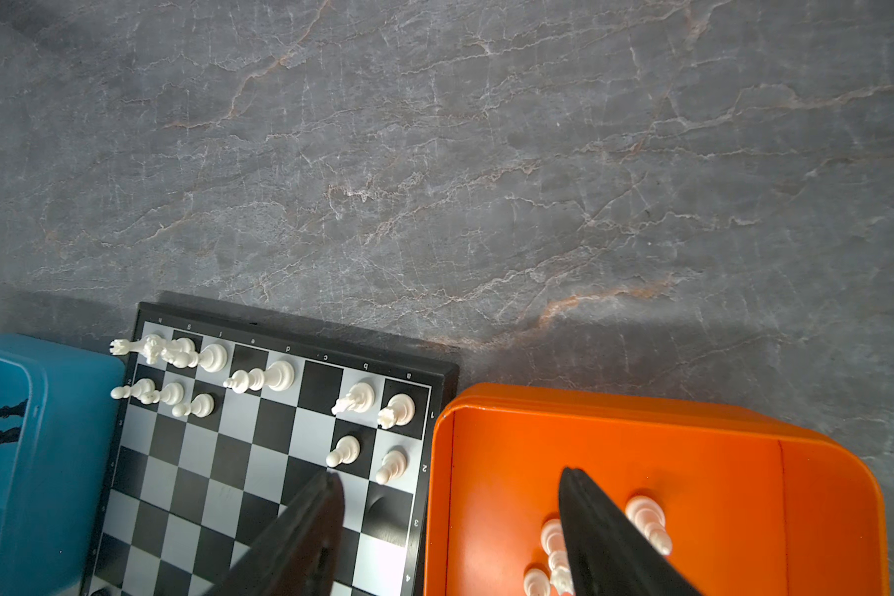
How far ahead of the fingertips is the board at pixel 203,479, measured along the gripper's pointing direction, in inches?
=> About 4.2 inches
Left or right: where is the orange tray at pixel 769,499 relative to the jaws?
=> Right
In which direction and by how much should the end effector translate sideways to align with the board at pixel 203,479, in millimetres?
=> Left by 183 millimetres
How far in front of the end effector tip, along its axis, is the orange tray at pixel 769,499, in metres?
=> About 0.051 metres
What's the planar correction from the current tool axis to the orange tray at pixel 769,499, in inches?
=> Right by 6.9 inches and down by 3.4 inches
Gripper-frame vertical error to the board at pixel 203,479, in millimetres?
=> Down by 140 millimetres
